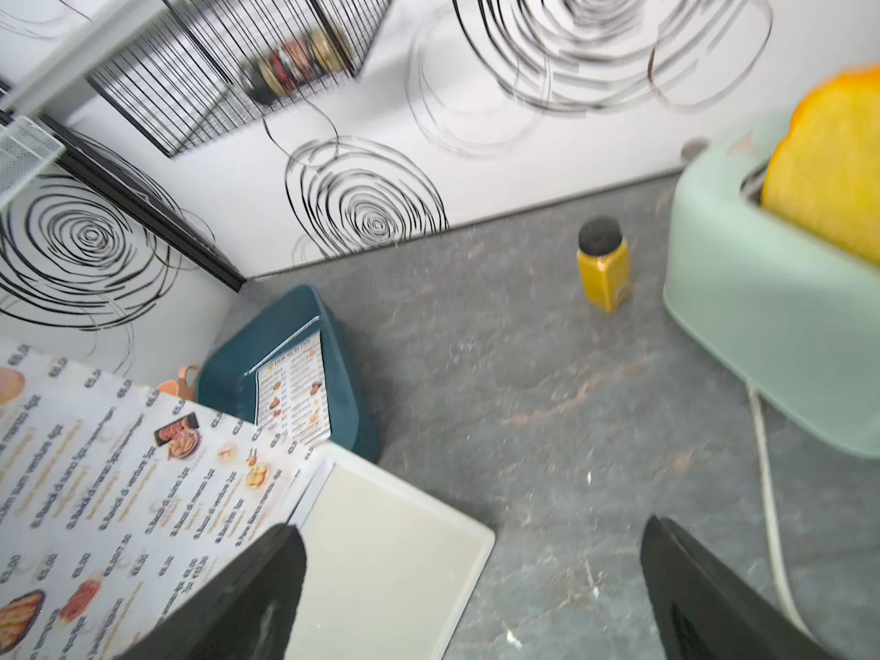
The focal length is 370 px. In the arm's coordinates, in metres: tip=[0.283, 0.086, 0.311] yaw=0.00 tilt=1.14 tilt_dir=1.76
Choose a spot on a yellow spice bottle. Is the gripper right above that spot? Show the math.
Yellow spice bottle: at (601, 243)
Going straight down, the gripper lands at: (606, 599)
Error right in the image ~ 0.063 m
Error up in the image ~ 0.278 m
Image right, in the arm's axes = (cos(yaw), sin(yaw)) = (cos(0.00), sin(0.00)) = (1.000, 0.000)
Image up, in the arm's axes = (-sin(yaw), cos(yaw)) = (0.000, 1.000)
Move = error right * image right + error up * image up = 0.063 * (1.000, 0.000) + 0.278 * (0.000, 1.000) = (0.063, 0.278) m
New position = tip + move = (0.283, 0.086) + (0.063, 0.278) = (0.346, 0.364) m
Length of the move = sqrt(0.063**2 + 0.278**2) = 0.285 m
Lined up (within 0.02 m)? 0.285 >= 0.02, so no
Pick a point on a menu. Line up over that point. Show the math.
Menu: at (117, 489)
Going straight down, the gripper lands at: (606, 599)
Error right in the image ~ -0.232 m
Error up in the image ~ 0.038 m
Image right, in the arm's axes = (cos(yaw), sin(yaw)) = (cos(0.00), sin(0.00)) = (1.000, 0.000)
Image up, in the arm's axes = (-sin(yaw), cos(yaw)) = (0.000, 1.000)
Move = error right * image right + error up * image up = -0.232 * (1.000, 0.000) + 0.038 * (0.000, 1.000) = (-0.232, 0.038) m
New position = tip + move = (0.283, 0.086) + (-0.232, 0.038) = (0.051, 0.124) m
Length of the move = sqrt((-0.232)**2 + 0.038**2) = 0.235 m
Lined up before the move (within 0.02 m)? 0.235 >= 0.02, so no
